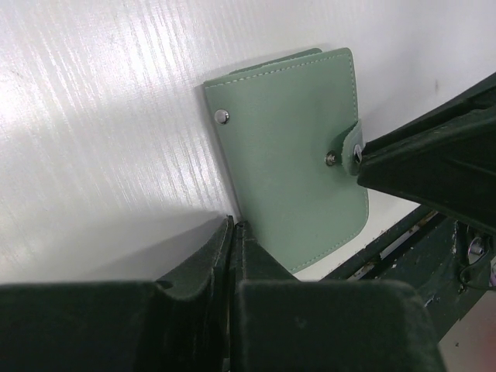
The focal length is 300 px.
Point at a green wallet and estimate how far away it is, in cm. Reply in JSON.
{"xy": [284, 112], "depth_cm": 14.0}
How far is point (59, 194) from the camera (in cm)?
11.1
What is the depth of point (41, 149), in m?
0.106
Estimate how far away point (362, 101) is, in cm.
18.9
